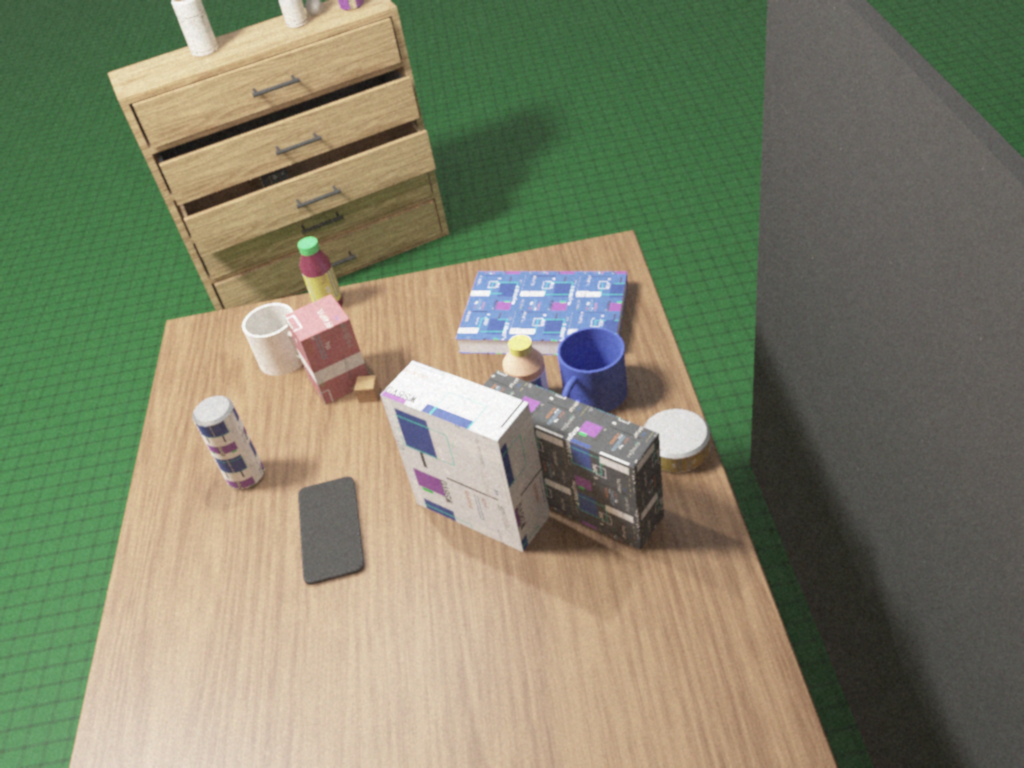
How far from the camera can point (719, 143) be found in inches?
117.86

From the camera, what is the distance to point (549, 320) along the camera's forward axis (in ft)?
4.684

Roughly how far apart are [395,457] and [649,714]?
0.497 meters

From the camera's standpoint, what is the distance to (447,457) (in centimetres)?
111.9

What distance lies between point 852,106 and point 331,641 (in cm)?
87.7

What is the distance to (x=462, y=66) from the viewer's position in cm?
363.1

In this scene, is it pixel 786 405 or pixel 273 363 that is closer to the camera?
pixel 273 363

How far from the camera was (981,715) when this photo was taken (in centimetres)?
111.1

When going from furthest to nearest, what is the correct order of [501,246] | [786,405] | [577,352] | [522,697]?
1. [501,246]
2. [786,405]
3. [577,352]
4. [522,697]

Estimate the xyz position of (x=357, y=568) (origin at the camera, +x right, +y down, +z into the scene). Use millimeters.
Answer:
(-188, 225, 1179)

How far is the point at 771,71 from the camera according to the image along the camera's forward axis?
1.422 m

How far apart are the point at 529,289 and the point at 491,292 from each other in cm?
5.9

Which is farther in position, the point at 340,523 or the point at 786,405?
the point at 786,405

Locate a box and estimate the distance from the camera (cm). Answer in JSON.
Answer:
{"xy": [469, 453], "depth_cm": 108.4}

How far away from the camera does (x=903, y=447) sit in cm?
119.1

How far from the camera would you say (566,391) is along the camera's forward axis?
126.3cm

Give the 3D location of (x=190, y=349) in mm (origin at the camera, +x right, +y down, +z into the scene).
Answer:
(-515, -55, 1550)

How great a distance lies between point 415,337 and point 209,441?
14.69 inches
